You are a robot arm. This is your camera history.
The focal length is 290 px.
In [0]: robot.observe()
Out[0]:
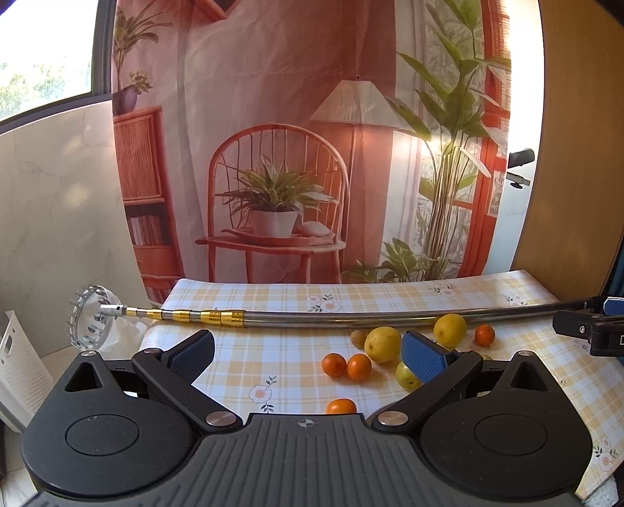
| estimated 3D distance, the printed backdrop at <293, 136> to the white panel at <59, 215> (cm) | 93.7 |
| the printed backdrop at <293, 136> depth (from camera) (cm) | 73.0 |
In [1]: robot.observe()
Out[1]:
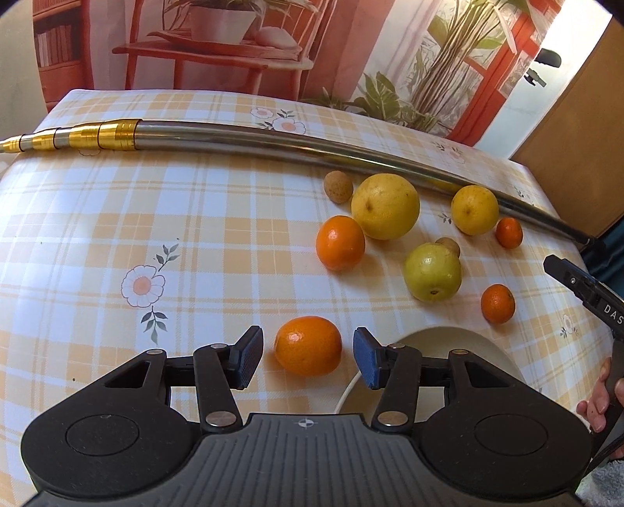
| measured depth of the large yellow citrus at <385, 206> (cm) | 20.9 |
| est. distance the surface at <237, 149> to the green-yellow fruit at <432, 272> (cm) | 19.4 |
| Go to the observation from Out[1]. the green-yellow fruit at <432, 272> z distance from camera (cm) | 19.9 |
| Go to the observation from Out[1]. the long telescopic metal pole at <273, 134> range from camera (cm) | 24.6 |
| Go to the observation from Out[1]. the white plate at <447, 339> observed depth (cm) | 19.0 |
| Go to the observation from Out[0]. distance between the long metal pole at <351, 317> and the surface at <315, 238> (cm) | 43.0 |
